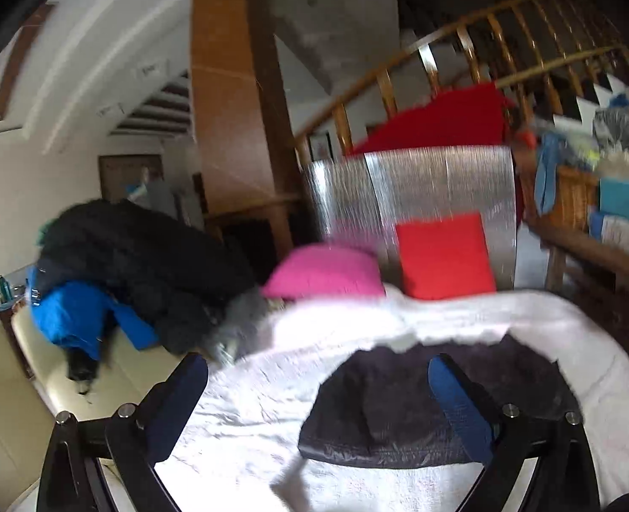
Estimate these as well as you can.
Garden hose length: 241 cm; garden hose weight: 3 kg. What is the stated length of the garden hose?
241 cm
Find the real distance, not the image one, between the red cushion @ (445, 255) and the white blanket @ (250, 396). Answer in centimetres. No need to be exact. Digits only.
91
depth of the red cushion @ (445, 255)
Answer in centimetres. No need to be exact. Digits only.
101
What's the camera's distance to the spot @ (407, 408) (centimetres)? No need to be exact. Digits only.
38
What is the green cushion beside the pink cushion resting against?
The cushion is red, not green; it rests against a silvery panel.
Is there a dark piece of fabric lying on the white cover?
Yes, a dark piece of fabric is lying on the white cover.
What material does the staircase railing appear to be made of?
Wood
